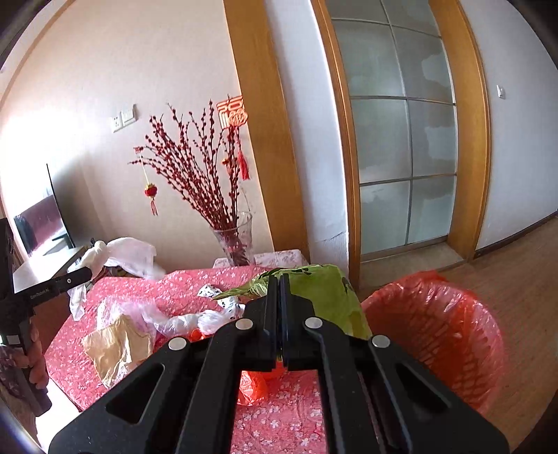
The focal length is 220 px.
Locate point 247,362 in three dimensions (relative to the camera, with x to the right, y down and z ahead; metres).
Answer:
(-0.011, 0.048, 0.065)

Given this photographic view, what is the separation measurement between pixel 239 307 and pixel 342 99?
0.822 meters

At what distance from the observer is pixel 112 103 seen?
0.702m

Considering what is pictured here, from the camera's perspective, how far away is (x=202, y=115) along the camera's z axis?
2.545ft

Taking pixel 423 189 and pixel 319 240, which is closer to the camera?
pixel 319 240

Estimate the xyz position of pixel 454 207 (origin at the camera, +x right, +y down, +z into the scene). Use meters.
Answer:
(1.338, -0.151, 1.220)

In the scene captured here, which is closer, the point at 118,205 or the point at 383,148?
the point at 118,205

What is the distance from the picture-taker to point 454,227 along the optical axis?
125.4cm

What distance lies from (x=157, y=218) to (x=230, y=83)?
0.739 meters

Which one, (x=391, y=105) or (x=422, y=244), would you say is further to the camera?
(x=422, y=244)

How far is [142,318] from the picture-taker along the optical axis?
1.016 ft

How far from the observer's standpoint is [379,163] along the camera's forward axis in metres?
1.158

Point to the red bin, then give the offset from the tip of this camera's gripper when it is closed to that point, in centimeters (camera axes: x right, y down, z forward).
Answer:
[439, 332], offset (32.2, 17.4, 17.3)

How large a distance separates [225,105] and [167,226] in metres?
0.815

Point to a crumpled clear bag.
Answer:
(188, 319)

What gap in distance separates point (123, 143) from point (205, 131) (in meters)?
0.464

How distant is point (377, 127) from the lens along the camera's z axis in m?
1.061

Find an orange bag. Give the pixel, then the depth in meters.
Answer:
(253, 385), 0.195 meters

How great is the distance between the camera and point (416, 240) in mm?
1396

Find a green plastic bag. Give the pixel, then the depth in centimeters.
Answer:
[325,293], 12.9 centimeters

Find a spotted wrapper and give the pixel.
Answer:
[223, 300]

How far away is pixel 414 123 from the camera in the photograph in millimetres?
1027
